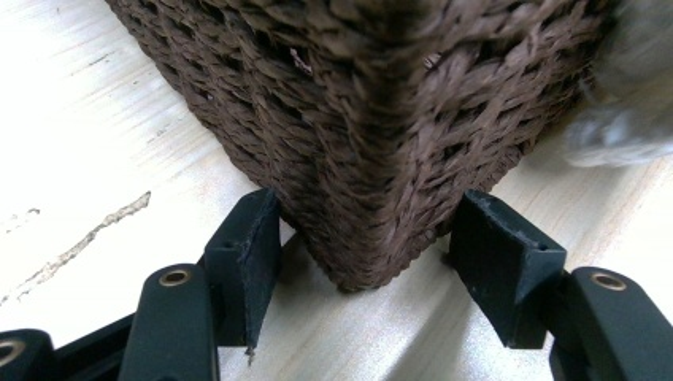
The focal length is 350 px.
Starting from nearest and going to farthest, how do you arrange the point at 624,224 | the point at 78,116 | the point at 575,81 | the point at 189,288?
the point at 189,288, the point at 575,81, the point at 624,224, the point at 78,116

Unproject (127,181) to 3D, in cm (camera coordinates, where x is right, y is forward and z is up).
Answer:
(-7.6, 12.4, 0.3)

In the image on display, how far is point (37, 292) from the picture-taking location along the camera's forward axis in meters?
0.104

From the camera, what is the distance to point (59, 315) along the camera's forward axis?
0.100 meters

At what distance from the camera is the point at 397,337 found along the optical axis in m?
0.098

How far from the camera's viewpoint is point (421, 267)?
108 millimetres

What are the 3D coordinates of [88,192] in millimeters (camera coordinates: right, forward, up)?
(-88, 122, -1)

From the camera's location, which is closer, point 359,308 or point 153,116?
point 359,308

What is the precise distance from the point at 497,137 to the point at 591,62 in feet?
0.110

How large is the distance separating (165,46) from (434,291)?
0.109 m

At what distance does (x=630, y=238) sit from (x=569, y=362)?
7.6 centimetres

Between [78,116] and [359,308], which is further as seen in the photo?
[78,116]

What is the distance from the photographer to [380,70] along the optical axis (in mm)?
37

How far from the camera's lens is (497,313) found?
2.95 inches

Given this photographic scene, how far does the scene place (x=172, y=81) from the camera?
5.49 inches

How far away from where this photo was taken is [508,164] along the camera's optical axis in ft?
0.329

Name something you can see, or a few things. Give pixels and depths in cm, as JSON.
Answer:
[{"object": "basket", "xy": [381, 119], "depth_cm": 4.6}]

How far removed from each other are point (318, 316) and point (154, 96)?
0.115 metres
